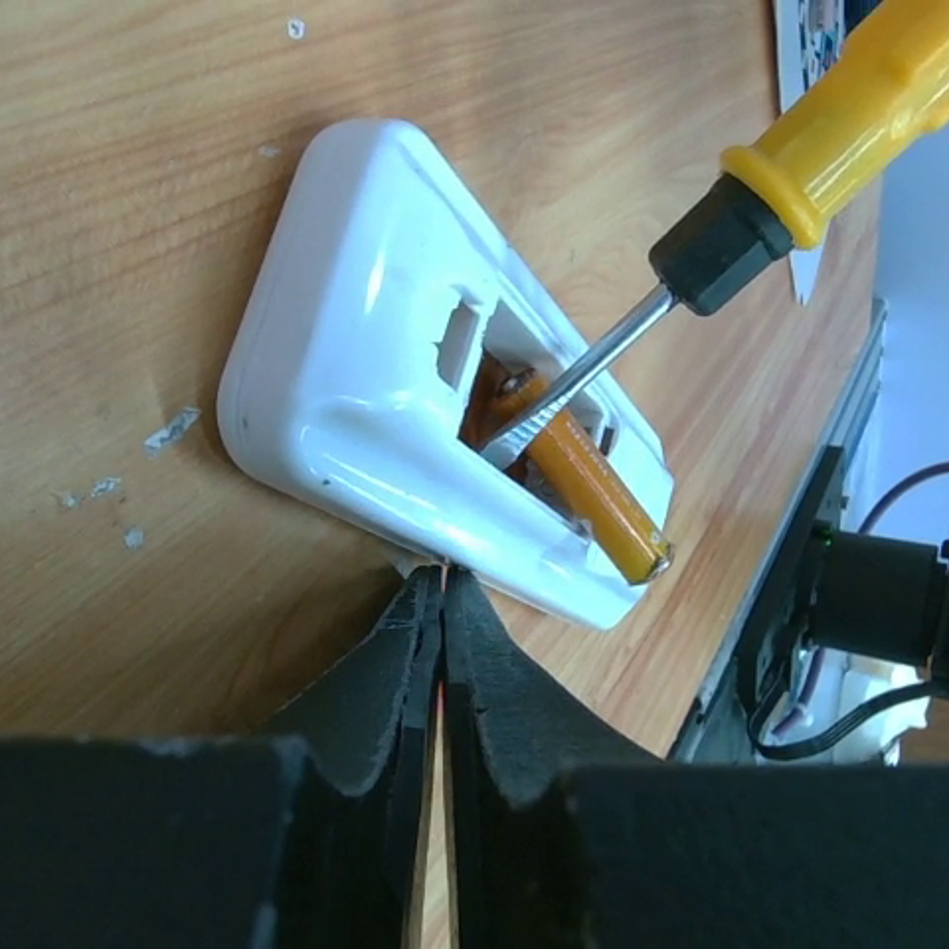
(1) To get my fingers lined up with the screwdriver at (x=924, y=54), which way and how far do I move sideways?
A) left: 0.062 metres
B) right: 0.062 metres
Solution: B
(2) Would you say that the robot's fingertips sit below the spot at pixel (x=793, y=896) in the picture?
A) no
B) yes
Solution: A
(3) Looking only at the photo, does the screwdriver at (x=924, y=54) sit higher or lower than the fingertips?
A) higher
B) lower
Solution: A
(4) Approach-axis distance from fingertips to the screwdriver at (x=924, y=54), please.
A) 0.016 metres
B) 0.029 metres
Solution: B
